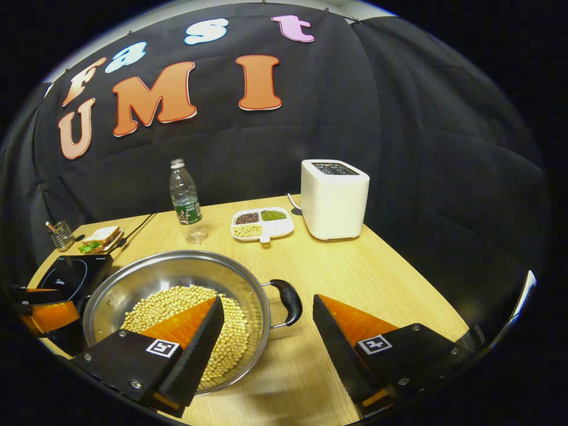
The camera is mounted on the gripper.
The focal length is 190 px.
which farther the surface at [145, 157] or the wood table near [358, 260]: The surface at [145, 157].
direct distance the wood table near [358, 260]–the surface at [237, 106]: 67.8 centimeters.
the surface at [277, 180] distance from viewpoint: 77.2 centimeters.
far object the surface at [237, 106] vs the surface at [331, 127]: The surface at [331, 127].
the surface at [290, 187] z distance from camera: 80.3 centimeters.
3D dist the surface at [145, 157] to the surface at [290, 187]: 61.5 centimeters.
